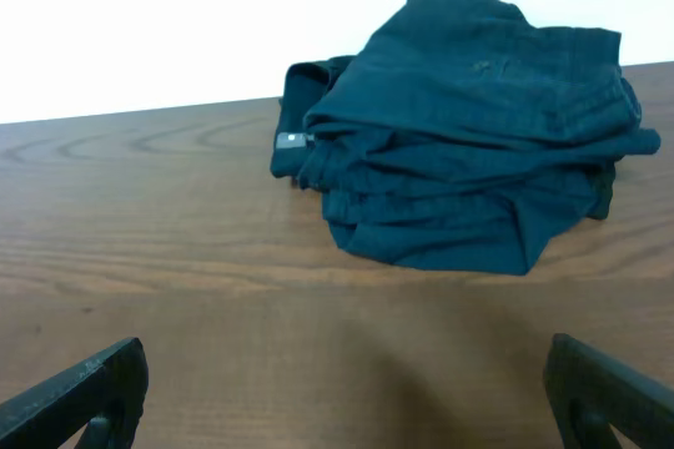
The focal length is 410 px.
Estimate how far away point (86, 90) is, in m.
0.607
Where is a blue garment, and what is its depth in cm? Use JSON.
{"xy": [472, 122], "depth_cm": 31.0}
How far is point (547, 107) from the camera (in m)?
0.300
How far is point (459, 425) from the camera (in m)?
0.229
